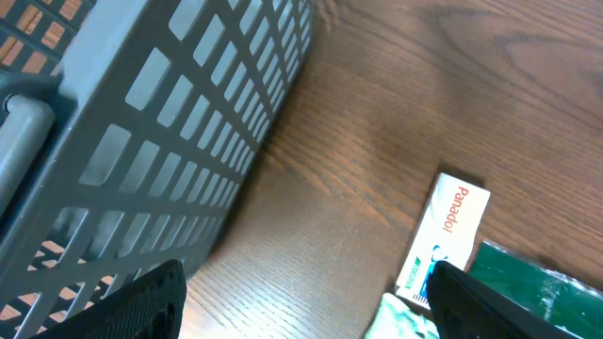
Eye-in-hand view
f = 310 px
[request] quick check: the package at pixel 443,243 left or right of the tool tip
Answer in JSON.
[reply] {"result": "right"}
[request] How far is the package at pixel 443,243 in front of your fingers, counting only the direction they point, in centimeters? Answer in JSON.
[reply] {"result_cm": 16.3}
